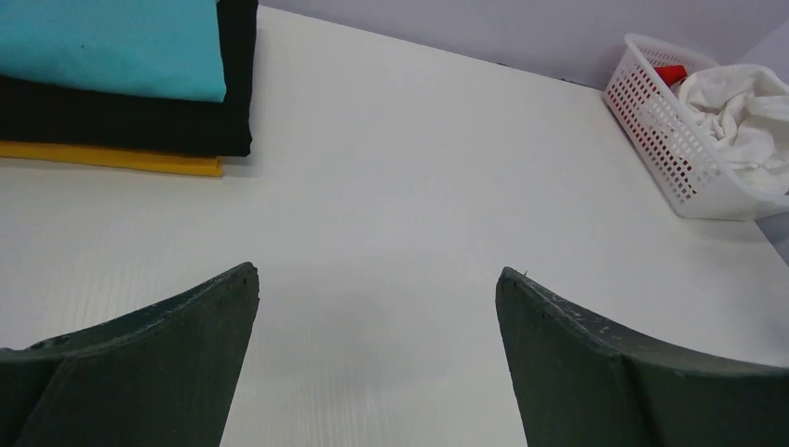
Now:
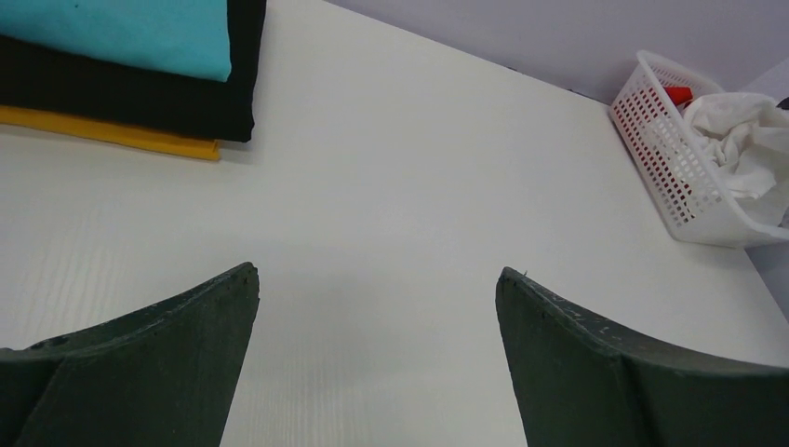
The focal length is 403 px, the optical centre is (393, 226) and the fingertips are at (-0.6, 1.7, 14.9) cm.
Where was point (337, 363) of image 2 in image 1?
[346, 372]
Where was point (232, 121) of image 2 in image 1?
[231, 138]
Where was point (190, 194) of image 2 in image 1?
[197, 210]
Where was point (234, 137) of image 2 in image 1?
[234, 153]
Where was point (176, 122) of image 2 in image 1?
[179, 143]
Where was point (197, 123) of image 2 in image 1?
[199, 142]
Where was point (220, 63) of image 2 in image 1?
[215, 85]
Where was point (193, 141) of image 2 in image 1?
[197, 159]
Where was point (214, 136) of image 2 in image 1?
[215, 153]
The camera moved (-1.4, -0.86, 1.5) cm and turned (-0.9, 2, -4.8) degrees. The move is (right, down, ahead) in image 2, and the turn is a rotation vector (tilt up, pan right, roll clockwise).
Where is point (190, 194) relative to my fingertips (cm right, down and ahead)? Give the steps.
Same point in image 1: (197, 210)
Lens distortion: small
Without the rotation = (197, 210) rotated by (0.9, -2, 4.8) degrees = (181, 186)
Shift in x = 181 - 190 = -9 px, too small to triangulate
Depth ≈ 32.0 cm
Right of the camera ≈ -16.3 cm
Down from the camera ≈ -2.6 cm
Offset = (right, down, depth) - fingertips = (-16.3, -2.6, 32.0) - (-0.6, 1.7, 14.9) = (-15.7, -4.3, 17.1) cm
Would the fingertips close on that exact spot? no
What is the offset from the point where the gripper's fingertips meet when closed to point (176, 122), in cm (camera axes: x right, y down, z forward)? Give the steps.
Same point in image 1: (179, 143)
Lens distortion: small
Without the rotation = (179, 143) rotated by (0.9, -2, 4.8) degrees = (168, 116)
Shift in x = 168 - 176 = -8 px, too small to triangulate
Depth ≈ 30.6 cm
Right of the camera ≈ -16.7 cm
Down from the camera ≈ -7.9 cm
Offset = (right, down, depth) - fingertips = (-16.7, -7.9, 30.6) - (-0.6, 1.7, 14.9) = (-16.1, -9.6, 15.7) cm
Would the fingertips close on that exact spot? no
